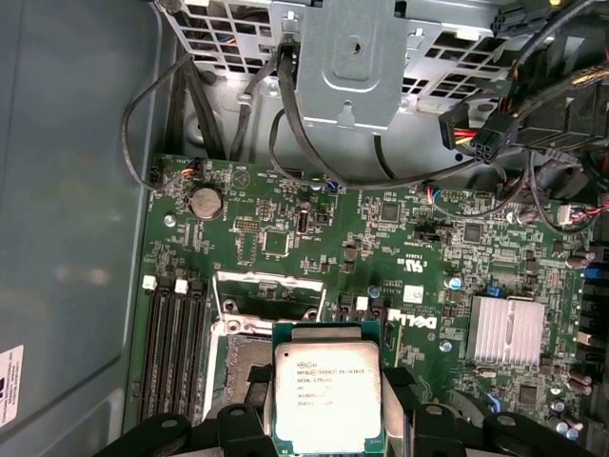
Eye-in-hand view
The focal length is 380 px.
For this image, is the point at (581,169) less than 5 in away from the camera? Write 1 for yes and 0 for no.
0
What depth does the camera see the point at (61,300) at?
Approximately 173 mm.
